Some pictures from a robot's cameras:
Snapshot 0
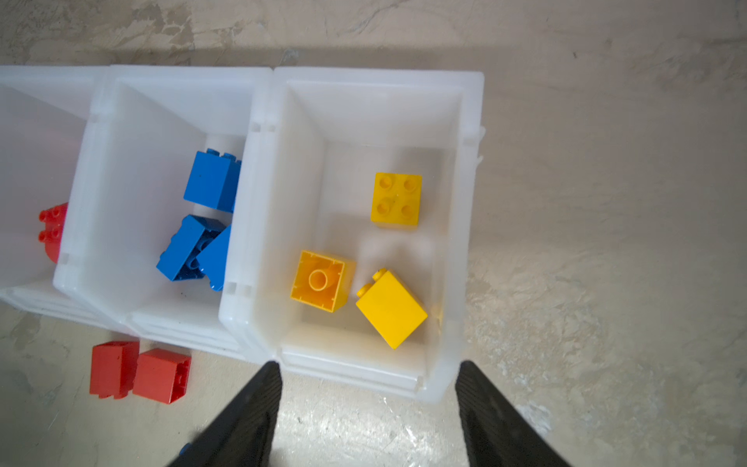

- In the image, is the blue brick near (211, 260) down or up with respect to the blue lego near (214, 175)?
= down
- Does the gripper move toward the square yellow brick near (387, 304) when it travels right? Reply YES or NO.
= YES.
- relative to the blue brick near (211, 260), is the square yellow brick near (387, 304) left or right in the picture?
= right
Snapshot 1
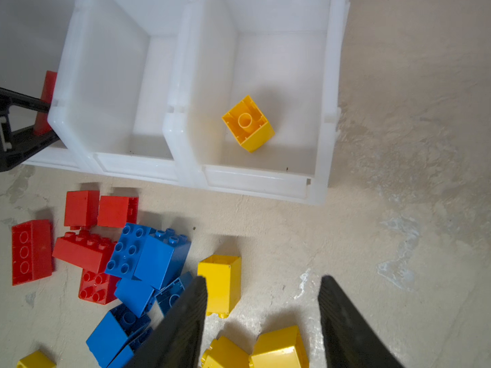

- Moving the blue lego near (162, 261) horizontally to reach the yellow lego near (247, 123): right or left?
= right
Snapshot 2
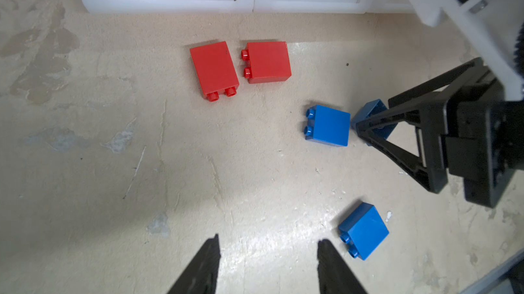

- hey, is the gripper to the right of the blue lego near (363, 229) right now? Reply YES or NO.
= NO.
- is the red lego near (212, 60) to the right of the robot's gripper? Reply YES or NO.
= NO.
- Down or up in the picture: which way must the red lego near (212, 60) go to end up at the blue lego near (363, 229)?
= down
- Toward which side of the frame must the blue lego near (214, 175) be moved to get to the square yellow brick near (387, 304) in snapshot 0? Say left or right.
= right
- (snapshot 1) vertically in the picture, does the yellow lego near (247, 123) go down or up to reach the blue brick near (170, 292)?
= down
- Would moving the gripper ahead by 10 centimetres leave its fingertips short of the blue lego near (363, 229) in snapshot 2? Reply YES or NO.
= NO.
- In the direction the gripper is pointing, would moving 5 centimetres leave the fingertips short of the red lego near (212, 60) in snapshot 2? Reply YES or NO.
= YES.
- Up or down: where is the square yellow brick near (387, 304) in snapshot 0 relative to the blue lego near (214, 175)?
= down
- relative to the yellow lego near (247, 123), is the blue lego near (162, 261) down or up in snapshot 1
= down
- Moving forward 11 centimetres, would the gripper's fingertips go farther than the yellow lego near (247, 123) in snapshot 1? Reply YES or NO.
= NO.
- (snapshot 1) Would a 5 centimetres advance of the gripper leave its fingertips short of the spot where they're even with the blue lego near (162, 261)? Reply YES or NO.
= YES.
